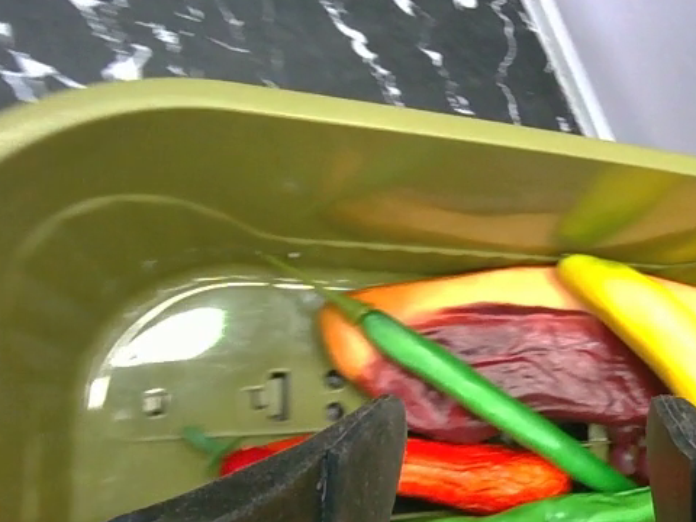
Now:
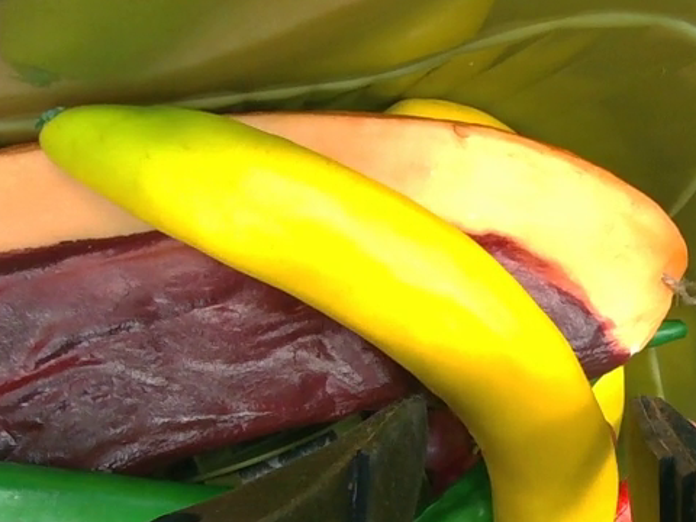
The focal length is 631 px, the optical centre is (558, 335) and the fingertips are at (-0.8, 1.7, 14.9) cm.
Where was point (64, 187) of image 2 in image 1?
[549, 285]
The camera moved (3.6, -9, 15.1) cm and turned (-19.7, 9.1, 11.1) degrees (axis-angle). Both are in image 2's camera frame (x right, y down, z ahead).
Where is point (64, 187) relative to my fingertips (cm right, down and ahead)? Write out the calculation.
In image 1: (549, 285)
Lens distortion: small
Corrected for the turn = (549, 285) rotated by (19.7, -9.1, -11.1) degrees = (408, 63)
Parallax in x = 408 - 64 = 344 px
Pixels from centre = 408 - 558 = -150 px
Depth = (focal length × move right - pixels from centre × move ahead) / parallax = (631 × 3.6 - (-150) × 15.1) / 344 = (2271.6 - (-2265)) / 344 = 4536.6 / 344 = 13.2 cm
Right of the camera ≈ -10.5 cm
Down from the camera ≈ -3.1 cm
Offset = (right, down, depth) - fingertips = (-10.5, -3.1, 13.2) - (-0.8, 1.7, 14.9) = (-9.7, -4.8, -1.7) cm
Between the fingers? no
